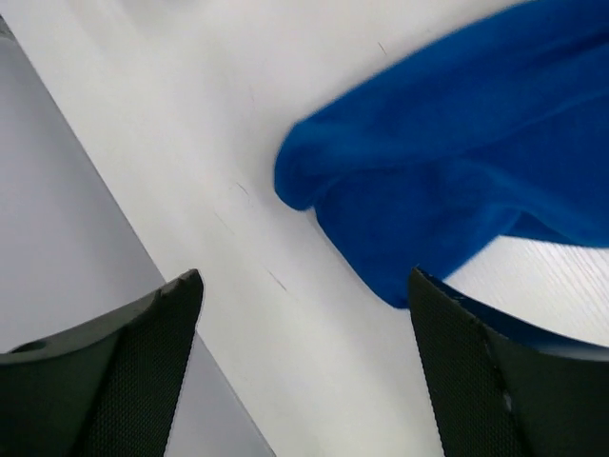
**Question:** Can you tell how far point (294, 128) is from the camera (cm)?
**Answer:** 30.0 centimeters.

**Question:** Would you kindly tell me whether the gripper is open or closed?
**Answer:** Open

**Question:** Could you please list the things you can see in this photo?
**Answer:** Blue cloth, pale surface, dark gripper fingers

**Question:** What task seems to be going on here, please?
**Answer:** Possibly picking up or folding cloth

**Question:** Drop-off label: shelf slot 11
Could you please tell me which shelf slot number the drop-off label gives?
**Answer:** The label gives shelf slot 11.

